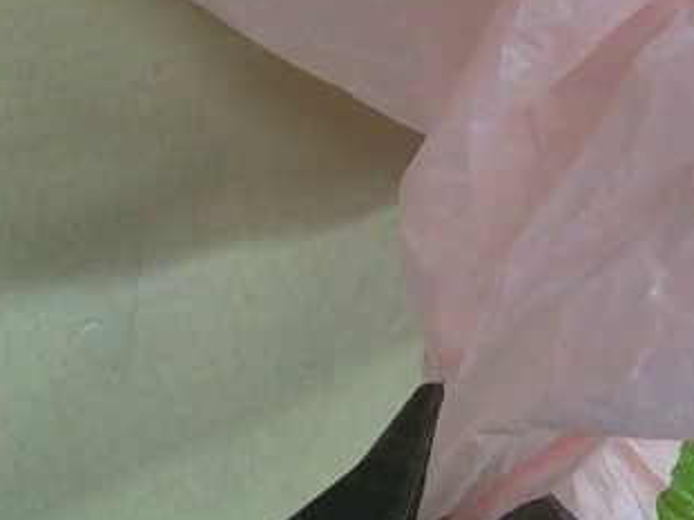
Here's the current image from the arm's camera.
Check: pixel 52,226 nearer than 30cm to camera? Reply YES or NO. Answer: YES.
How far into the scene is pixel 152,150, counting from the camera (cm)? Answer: Around 20.7cm.
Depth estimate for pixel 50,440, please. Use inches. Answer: Around 8.3in.
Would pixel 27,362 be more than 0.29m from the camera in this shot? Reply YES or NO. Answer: NO.
